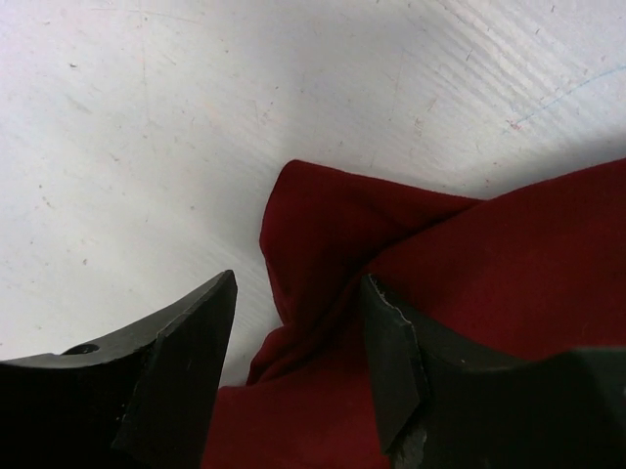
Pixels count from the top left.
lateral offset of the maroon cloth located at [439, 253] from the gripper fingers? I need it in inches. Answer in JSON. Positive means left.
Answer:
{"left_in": -2.0}
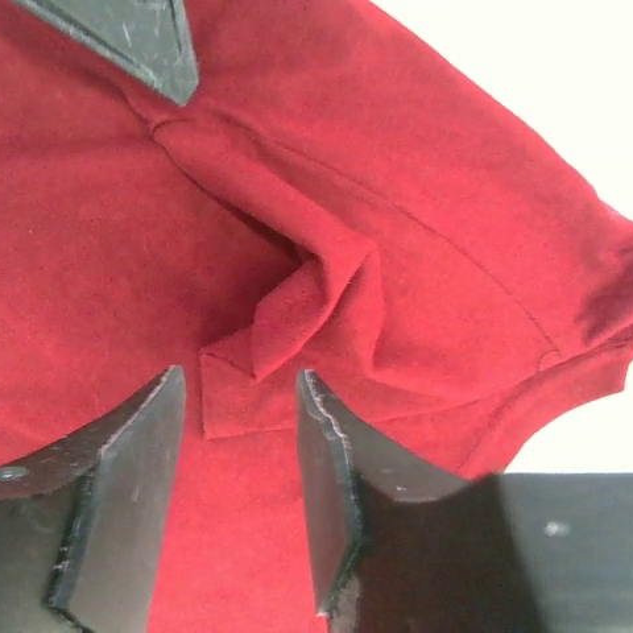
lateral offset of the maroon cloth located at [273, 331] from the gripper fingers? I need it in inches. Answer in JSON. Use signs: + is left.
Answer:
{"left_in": -0.5}
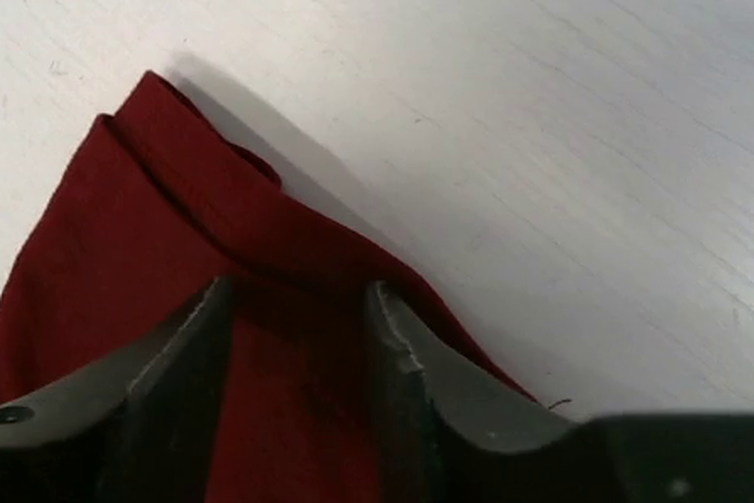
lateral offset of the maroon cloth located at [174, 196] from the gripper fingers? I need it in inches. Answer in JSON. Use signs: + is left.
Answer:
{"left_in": 1.3}
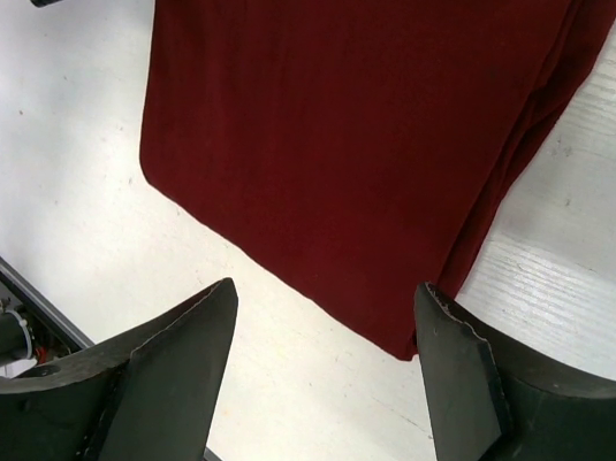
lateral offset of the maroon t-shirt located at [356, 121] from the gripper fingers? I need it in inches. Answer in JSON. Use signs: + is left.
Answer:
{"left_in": -0.5}
